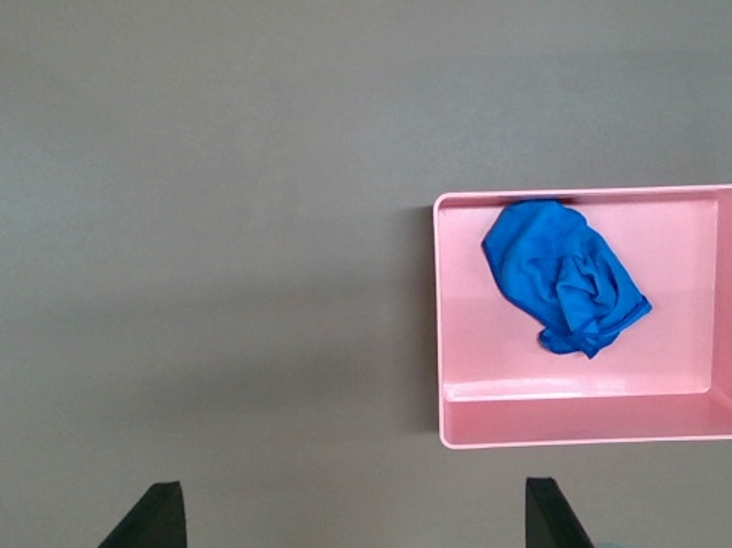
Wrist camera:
A gripper closing on the cloth needs an opening of about 0.111 m.
The actual distance between the pink bin seen at (690,374) and the cloth seen at (554,266) is close to 0.207 m.
At its longest, the cloth measures roughly 0.179 m.
From the look of it, the pink bin is 0.636 m from the camera.
